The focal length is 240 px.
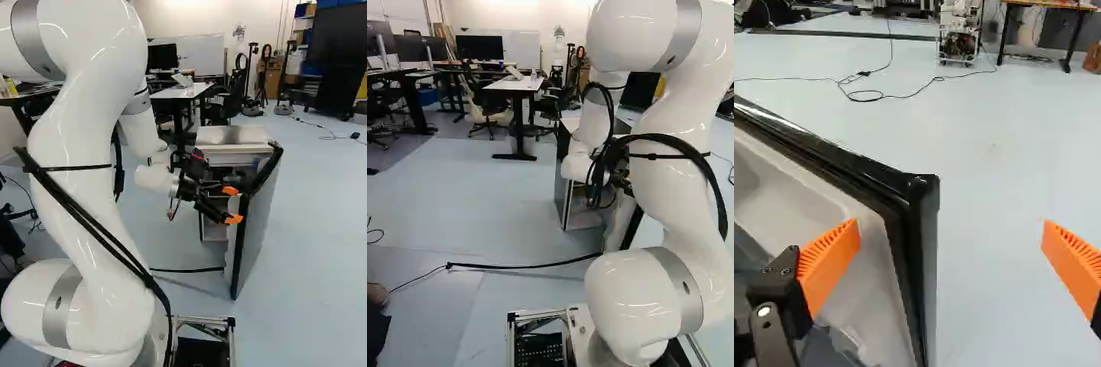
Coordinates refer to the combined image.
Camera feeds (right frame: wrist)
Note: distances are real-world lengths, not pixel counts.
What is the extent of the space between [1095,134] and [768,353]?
218.9 centimetres

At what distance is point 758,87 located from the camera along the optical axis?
7.885 feet

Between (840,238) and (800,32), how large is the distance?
4.996m

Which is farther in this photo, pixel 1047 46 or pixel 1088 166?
pixel 1047 46

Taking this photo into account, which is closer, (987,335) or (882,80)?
(987,335)

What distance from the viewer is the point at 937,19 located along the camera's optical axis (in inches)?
195.26

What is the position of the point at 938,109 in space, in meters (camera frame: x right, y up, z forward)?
(0.185, 0.642, 2.017)

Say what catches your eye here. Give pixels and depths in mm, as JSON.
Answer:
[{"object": "wooden-topped desk", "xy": [1051, 5], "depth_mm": 2316}]

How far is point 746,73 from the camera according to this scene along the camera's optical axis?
270.1cm

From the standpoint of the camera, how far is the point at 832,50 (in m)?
3.296

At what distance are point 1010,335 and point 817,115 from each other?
1.932 metres

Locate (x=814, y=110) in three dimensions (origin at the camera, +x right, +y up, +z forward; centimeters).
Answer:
(-82.3, 59.8, 203.4)

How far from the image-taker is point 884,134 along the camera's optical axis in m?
1.741

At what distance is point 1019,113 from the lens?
1.930m

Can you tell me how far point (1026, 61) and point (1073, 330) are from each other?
3.294 m

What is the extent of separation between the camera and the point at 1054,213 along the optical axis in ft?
3.725

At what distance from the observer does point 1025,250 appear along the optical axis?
0.991m

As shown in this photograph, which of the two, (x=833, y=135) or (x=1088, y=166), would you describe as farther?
(x=833, y=135)
